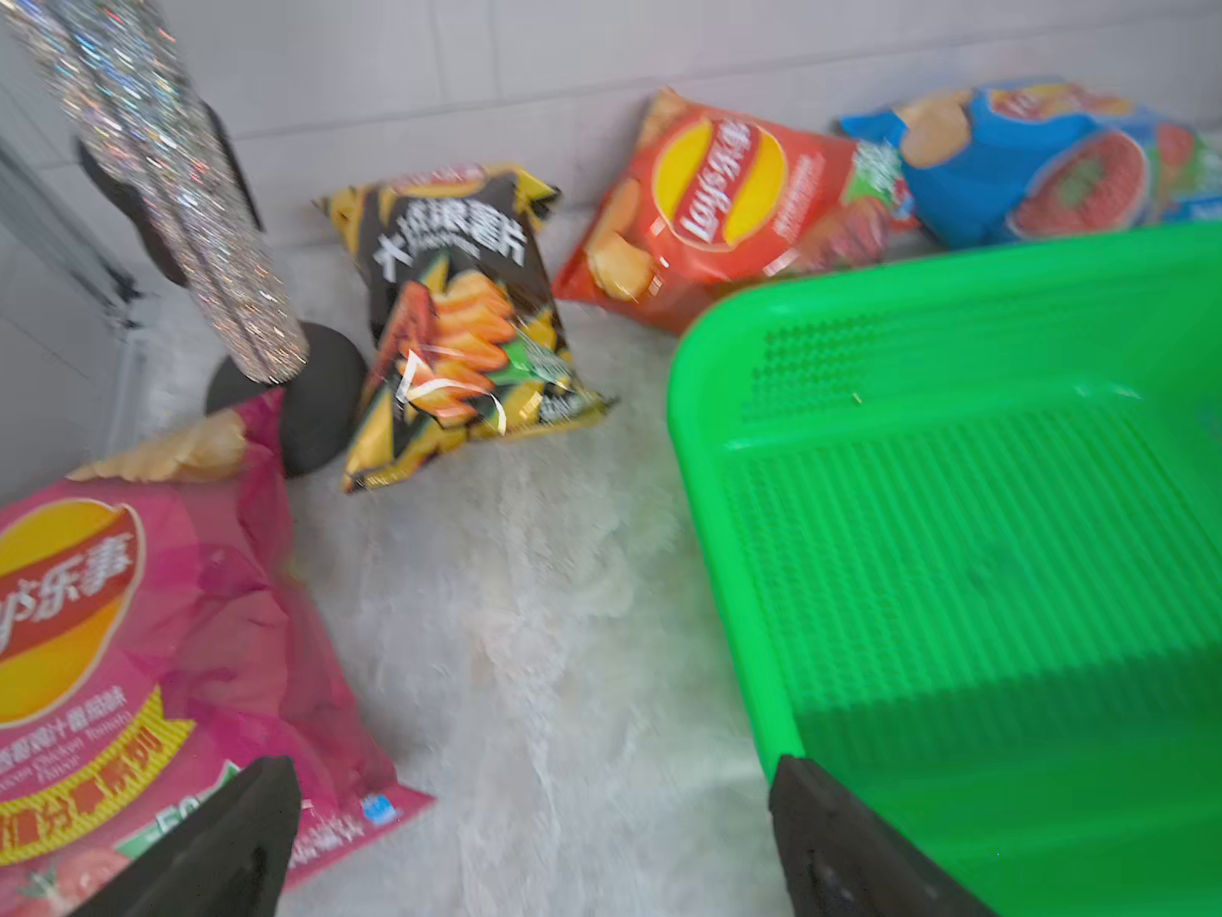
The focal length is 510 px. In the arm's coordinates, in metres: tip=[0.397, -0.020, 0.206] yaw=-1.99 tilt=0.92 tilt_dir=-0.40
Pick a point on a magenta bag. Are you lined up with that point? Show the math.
Magenta bag: pixel (122, 638)
Going straight down, the gripper lands at: (548, 754)
Error right in the image ~ -0.174 m
Error up in the image ~ 0.041 m
Image right, in the arm's axes = (cos(yaw), sin(yaw)) = (cos(-1.99), sin(-1.99)) = (-0.407, -0.913)
Image up, in the arm's axes = (-sin(yaw), cos(yaw)) = (0.913, -0.407)
Move = error right * image right + error up * image up = -0.174 * (-0.407, -0.913) + 0.041 * (0.913, -0.407) = (0.108, 0.142) m
Target = tip + move = (0.397, -0.020) + (0.108, 0.142) = (0.505, 0.122) m
Length of the move = sqrt(0.108**2 + 0.142**2) = 0.178 m
Lined up (within 0.02 m)? 0.178 >= 0.02, so no
